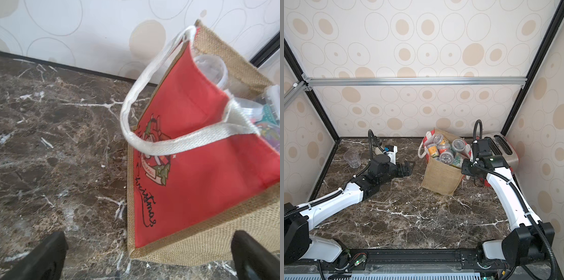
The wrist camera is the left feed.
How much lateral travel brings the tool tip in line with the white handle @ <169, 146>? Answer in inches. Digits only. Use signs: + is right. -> 0.8
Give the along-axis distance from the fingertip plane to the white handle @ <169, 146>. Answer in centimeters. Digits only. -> 8.9
